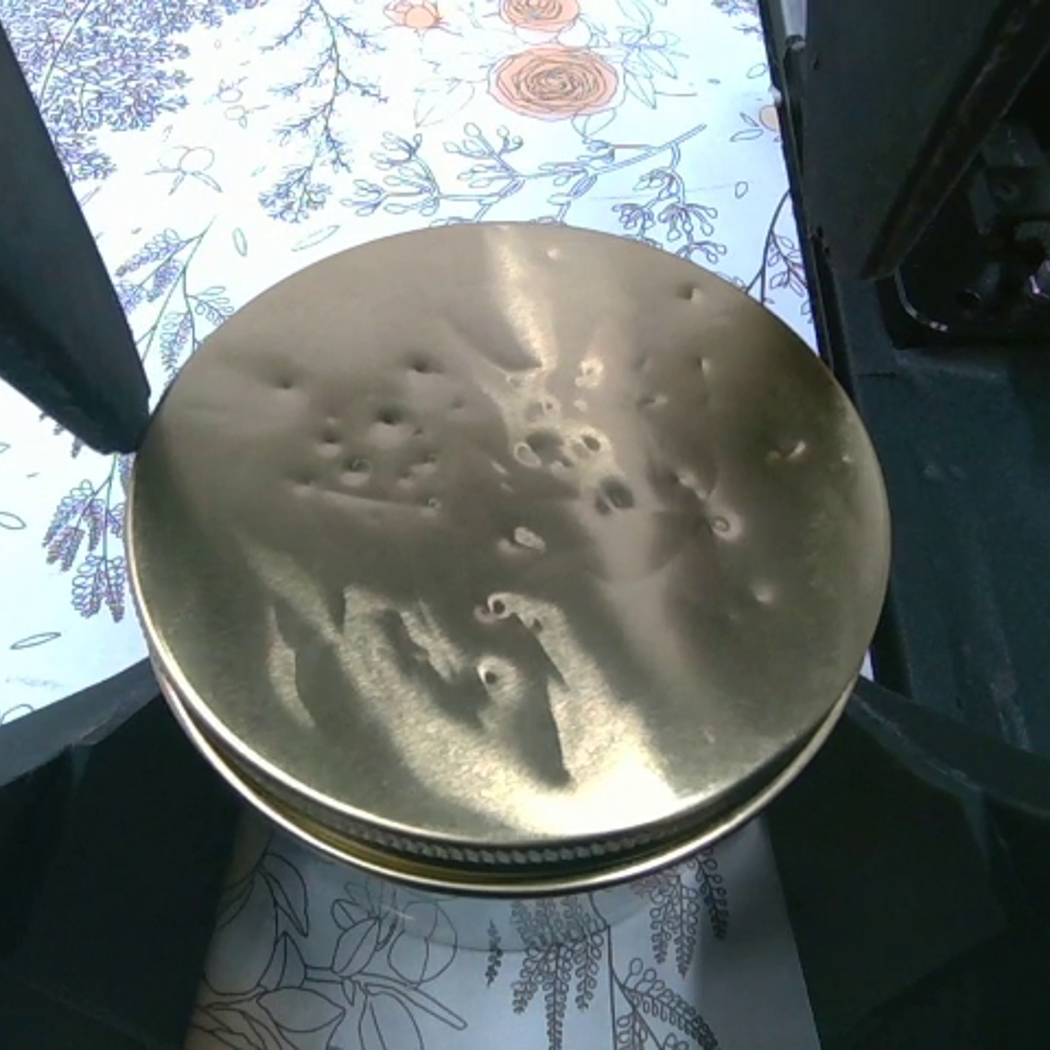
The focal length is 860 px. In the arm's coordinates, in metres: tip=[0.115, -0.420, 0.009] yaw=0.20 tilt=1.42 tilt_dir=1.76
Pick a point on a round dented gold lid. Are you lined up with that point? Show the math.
Round dented gold lid: at (510, 541)
Going straight down, the gripper lands at: (502, 636)
Error right in the image: about 0.000 m
Error up in the image: about -0.016 m (as if seen from straight overhead; perspective puts the point's pixel above the landing spot)
Image right, in the arm's axes = (cos(yaw), sin(yaw)) = (cos(0.20), sin(0.20)) = (0.980, 0.199)
Image up, in the arm's axes = (-sin(yaw), cos(yaw)) = (-0.199, 0.980)
Move = error right * image right + error up * image up = 0.000 * (0.980, 0.199) + (-0.016) * (-0.199, 0.980) = (0.003, -0.016) m
New position = tip + move = (0.115, -0.420) + (0.003, -0.016) = (0.118, -0.436) m
Length of the move = sqrt(0.003^2 + (-0.016)^2) = 0.016 m
Lined up (within 0.02 m)? 0.016 < 0.02, so yes
